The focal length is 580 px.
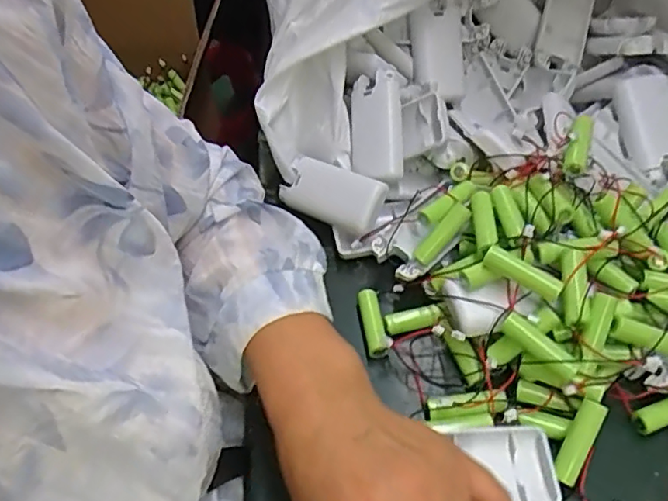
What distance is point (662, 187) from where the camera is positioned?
1.450ft

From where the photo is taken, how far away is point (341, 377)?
0.312 m

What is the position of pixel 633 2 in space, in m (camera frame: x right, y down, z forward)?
(0.283, -0.235, 0.544)

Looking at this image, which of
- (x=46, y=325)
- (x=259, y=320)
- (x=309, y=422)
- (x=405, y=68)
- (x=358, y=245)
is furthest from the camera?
(x=405, y=68)

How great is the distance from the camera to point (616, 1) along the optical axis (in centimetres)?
57.3

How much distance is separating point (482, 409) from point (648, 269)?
0.146 metres

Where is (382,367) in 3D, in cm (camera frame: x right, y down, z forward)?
(3.4, 8.1, 39.6)

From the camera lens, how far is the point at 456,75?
0.507 metres

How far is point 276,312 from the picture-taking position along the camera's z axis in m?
0.334

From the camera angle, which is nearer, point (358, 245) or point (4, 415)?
point (4, 415)

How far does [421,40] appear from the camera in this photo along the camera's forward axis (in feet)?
1.653

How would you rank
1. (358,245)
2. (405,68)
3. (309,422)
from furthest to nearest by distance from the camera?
(405,68) → (358,245) → (309,422)

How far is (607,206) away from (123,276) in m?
0.294

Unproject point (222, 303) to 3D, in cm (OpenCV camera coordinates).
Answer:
(-6.8, 3.2, 35.1)

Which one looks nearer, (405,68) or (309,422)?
(309,422)

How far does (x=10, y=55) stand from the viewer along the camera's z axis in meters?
0.198

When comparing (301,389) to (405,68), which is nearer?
(301,389)

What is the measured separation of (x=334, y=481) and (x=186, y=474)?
66mm

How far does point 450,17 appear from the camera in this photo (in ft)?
1.642

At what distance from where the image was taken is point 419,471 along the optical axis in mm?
268

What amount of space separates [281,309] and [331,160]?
6.86 inches

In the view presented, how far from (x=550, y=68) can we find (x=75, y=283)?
443 millimetres

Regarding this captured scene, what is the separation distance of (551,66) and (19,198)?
1.485 feet
